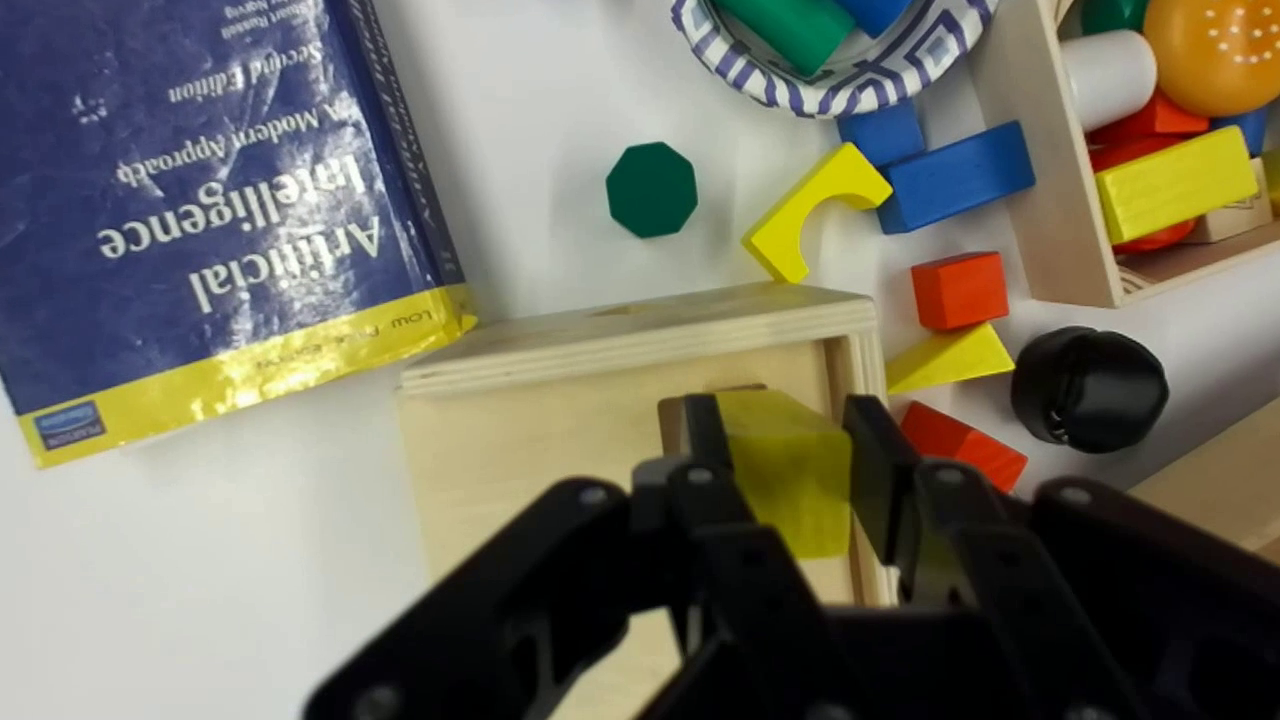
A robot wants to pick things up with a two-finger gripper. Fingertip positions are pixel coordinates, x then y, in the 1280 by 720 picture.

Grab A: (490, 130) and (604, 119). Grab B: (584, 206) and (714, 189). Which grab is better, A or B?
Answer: B

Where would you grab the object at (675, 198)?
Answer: [[588, 171], [711, 217]]

